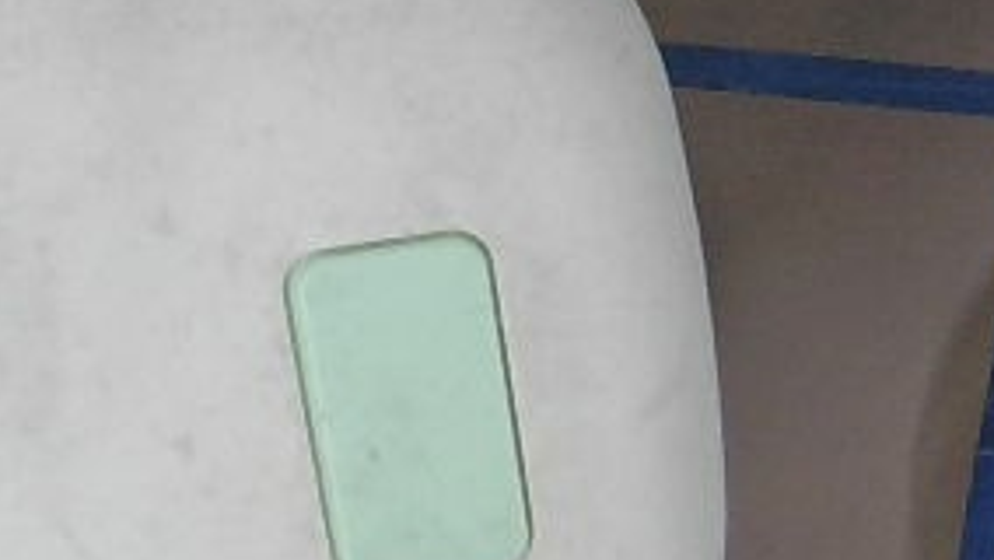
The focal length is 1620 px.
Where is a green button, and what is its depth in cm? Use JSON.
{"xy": [397, 323], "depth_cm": 19.8}
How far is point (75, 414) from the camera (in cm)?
20.3
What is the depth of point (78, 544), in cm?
20.6
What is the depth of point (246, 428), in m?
0.201
